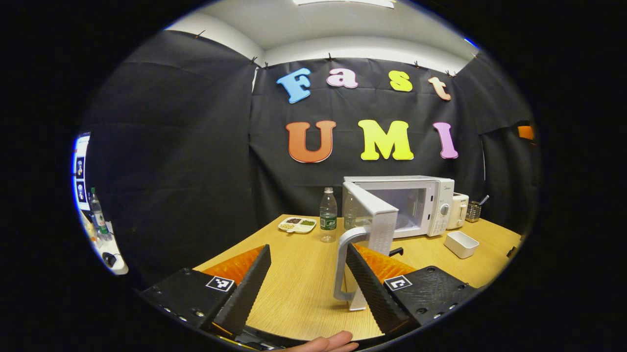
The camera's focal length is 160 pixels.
Find the depth of the spot at pixel (x=222, y=272). (Unit: inches) Just the number. -> 3.1
please estimate depth for the spot at pixel (x=419, y=130)
(Unit: inches) Just the number. -> 31.5
What depth does the camera see the divided snack plate at (x=297, y=224) at, in inches? Just the number. -> 25.2
What's the z-distance of the wooden table at (x=294, y=273) from the camera, in inches? Just the number. -> 12.6
What is the Euclidean distance between the divided snack plate at (x=297, y=224) and the wooden table at (x=294, y=273), in inches? Just the number. -> 12.7
